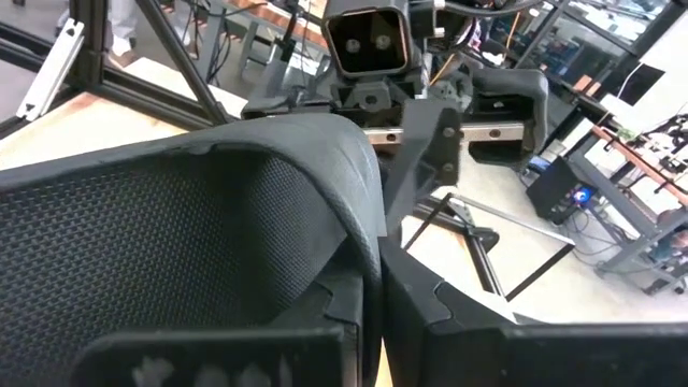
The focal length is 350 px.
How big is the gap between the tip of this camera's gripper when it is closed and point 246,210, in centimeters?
5.3

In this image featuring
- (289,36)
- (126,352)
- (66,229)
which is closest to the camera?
(126,352)

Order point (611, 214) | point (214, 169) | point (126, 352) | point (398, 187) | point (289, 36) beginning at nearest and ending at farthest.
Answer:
point (126, 352), point (214, 169), point (398, 187), point (289, 36), point (611, 214)

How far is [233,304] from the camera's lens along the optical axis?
129mm

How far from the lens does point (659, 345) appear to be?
36 millimetres

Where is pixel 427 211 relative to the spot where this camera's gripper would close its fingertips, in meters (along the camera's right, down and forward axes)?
(0.157, 0.023, 0.584)

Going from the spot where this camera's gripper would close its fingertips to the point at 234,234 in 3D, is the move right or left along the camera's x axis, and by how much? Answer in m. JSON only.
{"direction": "left", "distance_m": 0.050}

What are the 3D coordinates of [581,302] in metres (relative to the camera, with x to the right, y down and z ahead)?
(1.663, 0.783, 2.417)

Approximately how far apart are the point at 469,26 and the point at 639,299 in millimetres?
3613

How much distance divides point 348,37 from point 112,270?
162 millimetres

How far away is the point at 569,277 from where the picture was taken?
2.627 metres

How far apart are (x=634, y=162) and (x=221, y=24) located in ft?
10.762

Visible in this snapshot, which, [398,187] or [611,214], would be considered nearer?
[398,187]

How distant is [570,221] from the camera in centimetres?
332.7

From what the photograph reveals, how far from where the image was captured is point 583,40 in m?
3.927

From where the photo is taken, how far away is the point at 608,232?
300.5 centimetres

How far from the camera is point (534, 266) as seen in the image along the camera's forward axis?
253.8cm

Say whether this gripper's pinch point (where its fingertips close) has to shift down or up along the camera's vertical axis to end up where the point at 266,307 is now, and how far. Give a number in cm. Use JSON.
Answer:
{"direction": "down", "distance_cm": 2.7}

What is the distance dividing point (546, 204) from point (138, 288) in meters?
3.718

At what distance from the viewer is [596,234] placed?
125.48 inches

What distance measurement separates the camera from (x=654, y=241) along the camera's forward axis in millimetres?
2652

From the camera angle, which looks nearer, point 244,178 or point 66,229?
point 66,229

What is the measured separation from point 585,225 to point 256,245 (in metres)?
3.899

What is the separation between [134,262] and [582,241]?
3.837 metres

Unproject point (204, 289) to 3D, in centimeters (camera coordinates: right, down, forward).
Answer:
(-4.8, 3.5, 12.3)

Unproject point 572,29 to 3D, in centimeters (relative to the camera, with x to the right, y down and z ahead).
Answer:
(267.7, -186.6, 403.2)

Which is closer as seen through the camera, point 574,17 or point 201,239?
point 201,239
